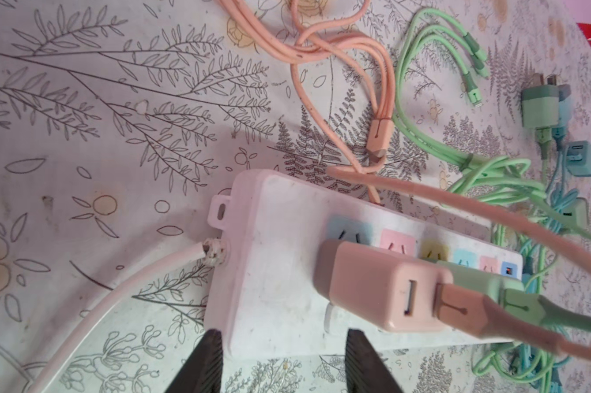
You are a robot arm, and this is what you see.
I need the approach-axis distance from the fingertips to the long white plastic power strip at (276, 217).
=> 5.1 centimeters.
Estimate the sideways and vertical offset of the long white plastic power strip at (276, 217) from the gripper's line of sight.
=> Left 0.3 centimeters / up 1.2 centimeters.
